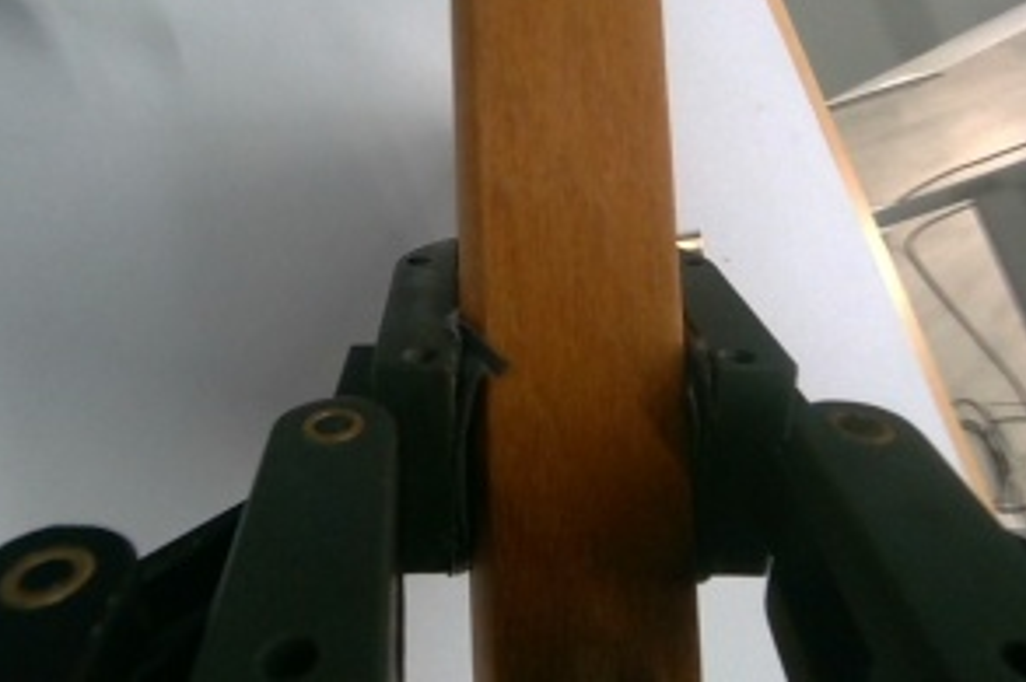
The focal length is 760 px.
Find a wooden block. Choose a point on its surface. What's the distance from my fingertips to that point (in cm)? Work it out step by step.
Where the fingertips would meet: pixel (545, 320), depth: about 11.2 cm
Wooden block: pixel (562, 194), depth: about 8.4 cm
Forward = object depth - fingertip depth = 8.4 - 11.2 = -2.8 cm
Right of the fingertips: about 0.0 cm
Down from the fingertips: about -1.6 cm
Distance = sqrt(forward^2 + right^2 + down^2) = sqrt((-2.8)^2 + 0.0^2 + (-1.6)^2) = 3.2 cm
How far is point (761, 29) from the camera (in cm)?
41.2
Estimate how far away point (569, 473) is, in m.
0.08
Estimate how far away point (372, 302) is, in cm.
22.7
